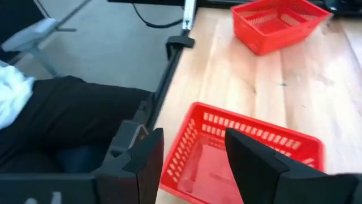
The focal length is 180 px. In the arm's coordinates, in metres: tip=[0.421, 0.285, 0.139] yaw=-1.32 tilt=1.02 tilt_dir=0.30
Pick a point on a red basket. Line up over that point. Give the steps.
Red basket: at (214, 161)
Where the gripper would land: (196, 191)
Error right in the image ~ 0.025 m
Error up in the image ~ 0.037 m
Image right, in the arm's axes = (cos(yaw), sin(yaw)) = (cos(-1.32), sin(-1.32)) = (0.248, -0.969)
Image up, in the arm's axes = (-sin(yaw), cos(yaw)) = (0.969, 0.248)
Move = error right * image right + error up * image up = 0.025 * (0.248, -0.969) + 0.037 * (0.969, 0.248) = (0.042, -0.015) m
Target = tip + move = (0.421, 0.285) + (0.042, -0.015) = (0.463, 0.270) m
Length of the move = sqrt(0.042**2 + (-0.015)**2) = 0.045 m
Lined up before the move (within 0.02 m)? 0.045 >= 0.02, so no
